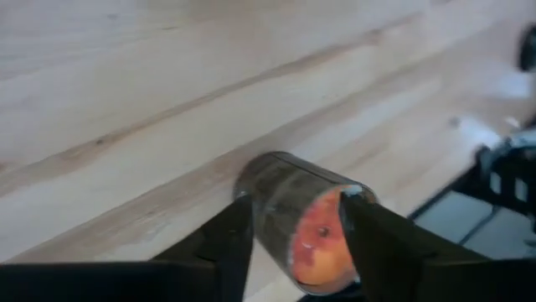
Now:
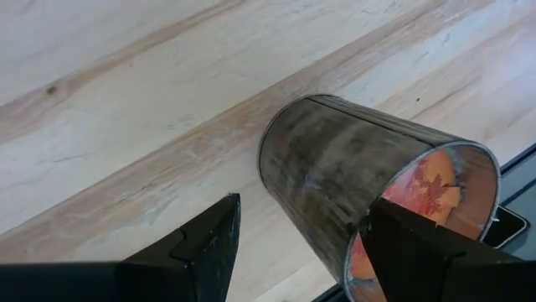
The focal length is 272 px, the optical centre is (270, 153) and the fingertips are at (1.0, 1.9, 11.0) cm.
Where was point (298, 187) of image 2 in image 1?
[261, 210]
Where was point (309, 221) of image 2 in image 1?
[266, 232]
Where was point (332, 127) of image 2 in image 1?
[284, 173]
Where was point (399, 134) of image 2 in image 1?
[319, 178]
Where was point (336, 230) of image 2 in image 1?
[282, 233]
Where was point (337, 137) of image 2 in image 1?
[286, 179]
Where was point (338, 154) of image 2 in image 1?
[286, 189]
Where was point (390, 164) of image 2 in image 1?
[312, 194]
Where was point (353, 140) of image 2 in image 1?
[295, 181]
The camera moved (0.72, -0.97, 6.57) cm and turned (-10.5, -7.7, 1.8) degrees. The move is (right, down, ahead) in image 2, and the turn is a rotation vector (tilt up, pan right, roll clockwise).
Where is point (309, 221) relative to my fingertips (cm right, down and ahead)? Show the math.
Match in image 1: (266, 232)
Lens distortion: small
With the camera's turn undone = (266, 232) rotated by (10.5, 7.7, -1.8) degrees = (304, 180)
Shift in y = 180 − 221 = -41 px
Pixels from centre = 180 − 153 = 27 px
Depth = (focal length × move down − pixels from centre × move ahead) ÷ shift = (272 × (-0.97) − 27 × 6.57) ÷ (-41) = (-263.84 − 177.39) ÷ (-41) = -441.23 ÷ (-41) = 10.8 cm
Right of the camera = (x − centre x) × depth ÷ focal length = (309 − 270) × 10.8 ÷ 272 = 1.5 cm
Down from the camera = (y − centre y) × depth ÷ focal length = (221 − 153) × 10.8 ÷ 272 = 2.7 cm
Offset = (right, down, depth) − fingertips = (1.5, 2.7, 10.8) − (1.0, 1.9, 11.0) = (0.5, 0.8, -0.2) cm
Between the fingers? yes
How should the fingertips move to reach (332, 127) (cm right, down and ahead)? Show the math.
Match in image 1: (284, 173)
Lens distortion: small, but the shift is too small to rely on once the turn is undone
Depth by eye ≈ 12.2 cm
Right of the camera = (x − centre x) × depth ÷ focal length = (332 − 270) × 12.2 ÷ 272 = 2.8 cm
Down from the camera = (y − centre y) × depth ÷ focal length = (127 − 153) × 12.2 ÷ 272 = -1.2 cm
Offset = (right, down, depth) − fingertips = (2.8, -1.2, 12.2) − (1.0, 1.9, 11.0) = (1.8, -3.1, 1.2) cm
Between the fingers? no
